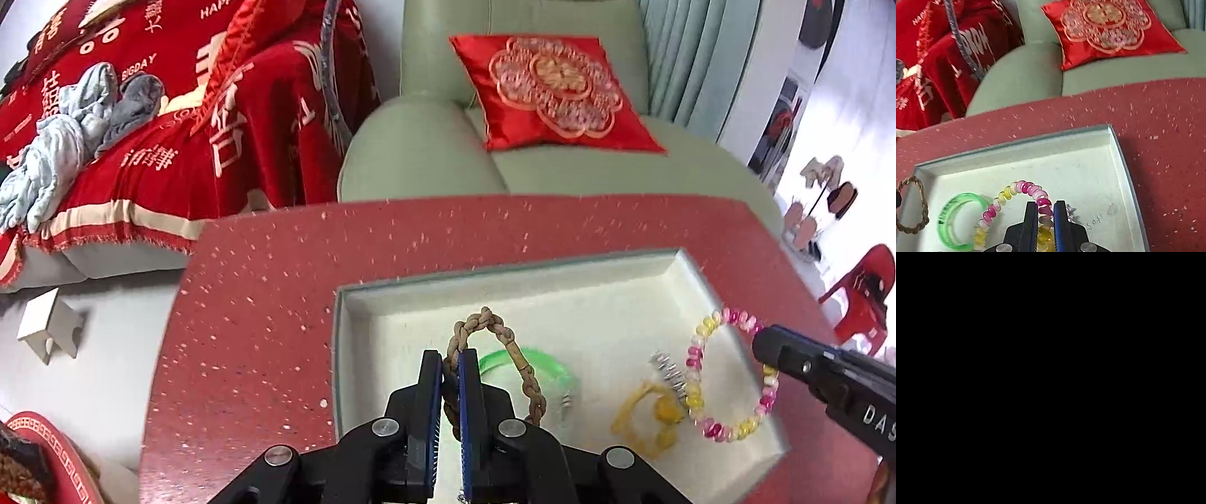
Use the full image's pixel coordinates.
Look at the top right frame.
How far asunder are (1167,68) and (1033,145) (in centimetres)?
46.2

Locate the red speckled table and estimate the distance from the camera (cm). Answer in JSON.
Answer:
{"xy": [1202, 179], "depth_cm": 19.6}

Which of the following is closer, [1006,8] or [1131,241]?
[1131,241]

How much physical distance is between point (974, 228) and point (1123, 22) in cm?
68.7

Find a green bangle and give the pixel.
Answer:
(954, 223)

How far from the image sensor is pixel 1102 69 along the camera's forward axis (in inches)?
22.56

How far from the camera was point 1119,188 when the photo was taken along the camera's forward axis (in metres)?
0.216

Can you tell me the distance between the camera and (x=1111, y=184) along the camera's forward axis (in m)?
0.222

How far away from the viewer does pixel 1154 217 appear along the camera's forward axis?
18.4 centimetres

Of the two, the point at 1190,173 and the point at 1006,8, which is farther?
the point at 1006,8

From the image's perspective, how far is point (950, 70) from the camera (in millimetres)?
645

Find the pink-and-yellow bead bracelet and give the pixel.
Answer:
(1007, 192)

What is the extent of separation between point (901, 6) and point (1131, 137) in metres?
1.568

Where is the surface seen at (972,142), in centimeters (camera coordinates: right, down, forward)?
(-13.1, 2.6, 33.4)

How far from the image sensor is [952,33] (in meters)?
0.755

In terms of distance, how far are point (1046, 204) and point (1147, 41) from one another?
63.4 centimetres

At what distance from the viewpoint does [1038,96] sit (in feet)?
1.668

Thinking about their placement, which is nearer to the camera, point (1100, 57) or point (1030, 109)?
point (1030, 109)

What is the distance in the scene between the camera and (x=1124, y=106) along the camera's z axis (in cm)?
31.0

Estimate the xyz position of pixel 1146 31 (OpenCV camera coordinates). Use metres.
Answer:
(0.309, -0.317, 0.583)
